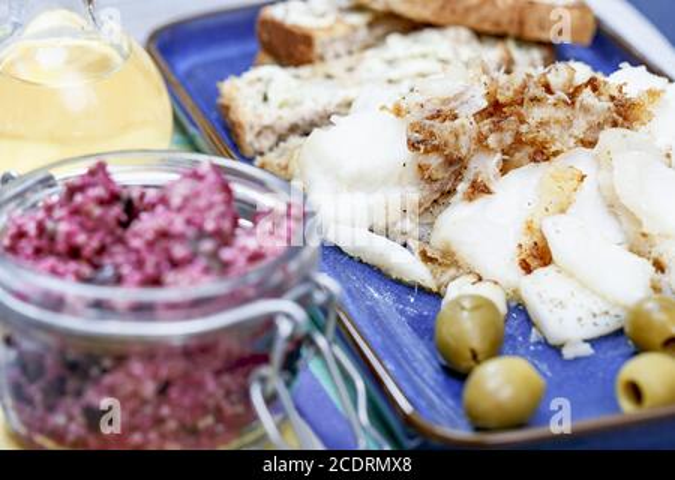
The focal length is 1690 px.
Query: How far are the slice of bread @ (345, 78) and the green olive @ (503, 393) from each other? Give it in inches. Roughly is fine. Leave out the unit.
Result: 7
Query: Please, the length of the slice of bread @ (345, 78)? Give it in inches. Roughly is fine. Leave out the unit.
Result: 4
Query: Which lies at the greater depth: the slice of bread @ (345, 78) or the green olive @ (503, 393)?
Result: slice of bread
